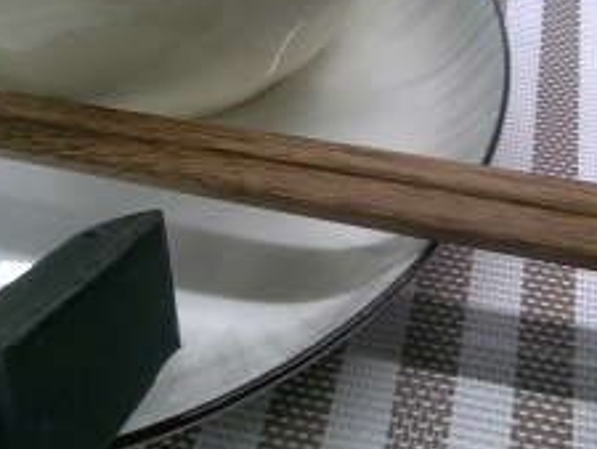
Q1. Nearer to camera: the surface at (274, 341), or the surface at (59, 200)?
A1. The surface at (274, 341) is closest.

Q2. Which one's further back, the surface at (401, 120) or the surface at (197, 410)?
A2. It would be the surface at (401, 120).

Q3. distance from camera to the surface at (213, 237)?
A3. The camera is 4.9 inches from the surface at (213, 237).

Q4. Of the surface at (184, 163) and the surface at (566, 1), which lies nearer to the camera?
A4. The surface at (184, 163).

